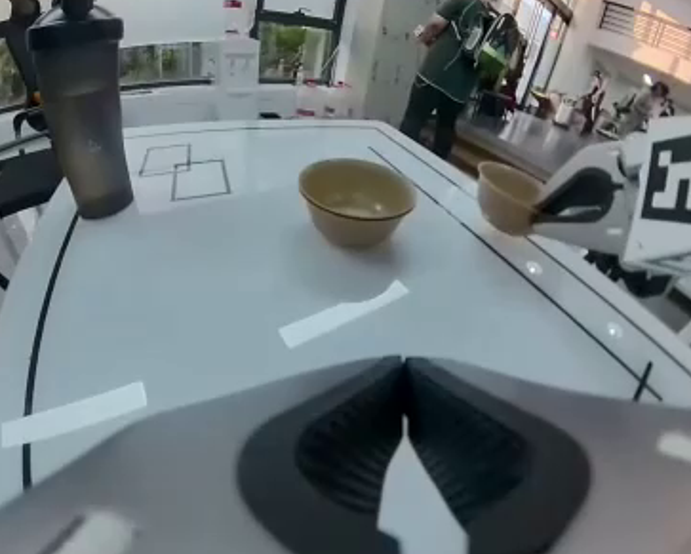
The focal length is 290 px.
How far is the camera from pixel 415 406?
4.15 inches

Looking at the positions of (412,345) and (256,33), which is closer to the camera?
(412,345)

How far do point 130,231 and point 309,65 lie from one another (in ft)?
10.351

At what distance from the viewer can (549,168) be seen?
2.151 meters

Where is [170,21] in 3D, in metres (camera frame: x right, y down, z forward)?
(-1.571, -1.964, 1.654)

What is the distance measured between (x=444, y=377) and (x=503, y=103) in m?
4.277

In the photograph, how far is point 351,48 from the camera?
2.261 metres

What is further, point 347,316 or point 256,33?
point 256,33

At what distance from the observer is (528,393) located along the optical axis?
73mm

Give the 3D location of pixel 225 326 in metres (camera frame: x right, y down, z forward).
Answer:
(-0.087, 0.037, 0.210)

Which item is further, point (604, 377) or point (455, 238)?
point (455, 238)

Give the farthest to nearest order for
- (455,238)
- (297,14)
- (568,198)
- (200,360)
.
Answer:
(297,14) → (455,238) → (568,198) → (200,360)

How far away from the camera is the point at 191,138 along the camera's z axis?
1.387 ft

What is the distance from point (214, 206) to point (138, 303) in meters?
0.139

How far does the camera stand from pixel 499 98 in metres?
2.892

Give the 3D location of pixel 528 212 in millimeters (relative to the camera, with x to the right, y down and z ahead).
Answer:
(179, -59, 241)

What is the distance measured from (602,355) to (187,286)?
371 millimetres

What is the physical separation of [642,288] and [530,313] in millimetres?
1224

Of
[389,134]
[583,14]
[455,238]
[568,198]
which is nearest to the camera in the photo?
[568,198]

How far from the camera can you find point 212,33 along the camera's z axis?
1876 mm

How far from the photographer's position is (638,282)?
85.3 centimetres

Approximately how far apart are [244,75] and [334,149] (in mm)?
2039

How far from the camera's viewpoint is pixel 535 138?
109.28 inches
